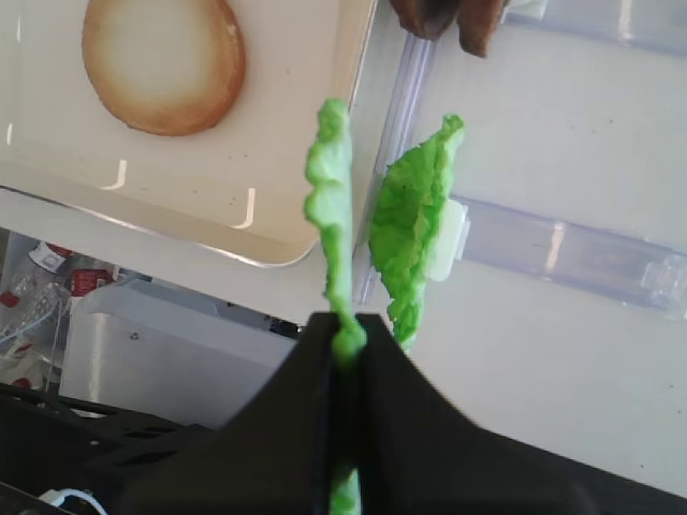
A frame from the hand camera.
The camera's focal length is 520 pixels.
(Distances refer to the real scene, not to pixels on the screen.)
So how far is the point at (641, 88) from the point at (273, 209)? 206 mm
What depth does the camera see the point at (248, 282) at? 330 mm
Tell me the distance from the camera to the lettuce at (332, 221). 110 mm
